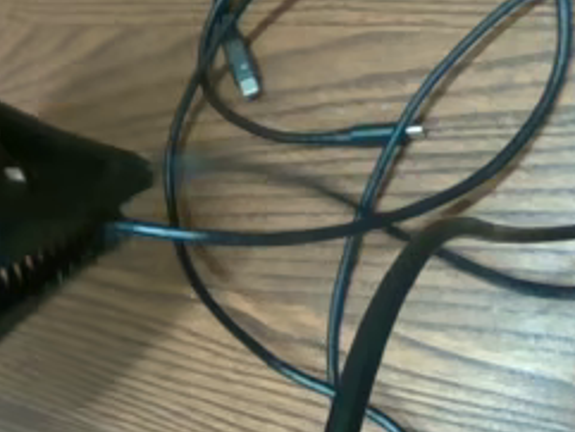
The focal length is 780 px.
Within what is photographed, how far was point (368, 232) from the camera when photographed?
12.42 inches

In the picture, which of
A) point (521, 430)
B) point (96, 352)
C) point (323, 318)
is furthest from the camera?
point (96, 352)

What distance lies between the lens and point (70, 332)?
0.380 m

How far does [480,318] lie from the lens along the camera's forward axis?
0.288 meters

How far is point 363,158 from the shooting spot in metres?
0.322

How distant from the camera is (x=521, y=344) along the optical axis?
280 mm

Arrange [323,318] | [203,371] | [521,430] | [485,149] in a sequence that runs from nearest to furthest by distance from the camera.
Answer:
[521,430]
[485,149]
[323,318]
[203,371]

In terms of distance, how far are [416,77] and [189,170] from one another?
4.46 inches

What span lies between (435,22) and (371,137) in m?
0.054

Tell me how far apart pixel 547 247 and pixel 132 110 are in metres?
0.209

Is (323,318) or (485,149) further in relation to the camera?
(323,318)

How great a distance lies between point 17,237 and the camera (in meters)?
0.225

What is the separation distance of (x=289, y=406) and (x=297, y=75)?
0.143 meters

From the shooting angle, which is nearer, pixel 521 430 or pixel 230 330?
pixel 521 430

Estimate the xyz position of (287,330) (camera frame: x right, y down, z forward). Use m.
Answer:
(0.001, 0.048, 0.325)

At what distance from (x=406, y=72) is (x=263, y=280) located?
106mm

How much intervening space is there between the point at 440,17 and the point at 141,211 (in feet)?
0.535

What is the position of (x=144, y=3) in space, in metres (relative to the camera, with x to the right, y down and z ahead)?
(-0.070, -0.105, 0.391)

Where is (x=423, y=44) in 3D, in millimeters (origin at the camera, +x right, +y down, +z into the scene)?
(57, -71, 317)

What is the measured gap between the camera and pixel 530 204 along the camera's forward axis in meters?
0.286

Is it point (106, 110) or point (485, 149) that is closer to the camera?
point (485, 149)

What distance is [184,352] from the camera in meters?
0.347

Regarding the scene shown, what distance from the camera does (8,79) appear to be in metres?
0.426
